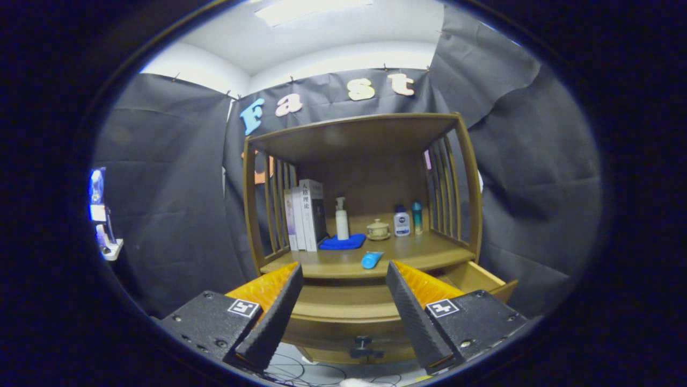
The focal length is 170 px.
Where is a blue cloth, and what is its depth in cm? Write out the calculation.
Location: (333, 243)
Edges: (320, 244), (364, 240)
Apparent size = √((364 − 320)² + (244 − 240)²) = 44 px
Actual size ≈ 14.7 cm
Depth = focal length × actual size ÷ apparent size = 170 × 14.7 ÷ 44 = 56.8 cm
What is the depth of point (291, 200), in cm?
55.1
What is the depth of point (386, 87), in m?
1.04
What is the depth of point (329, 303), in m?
0.36
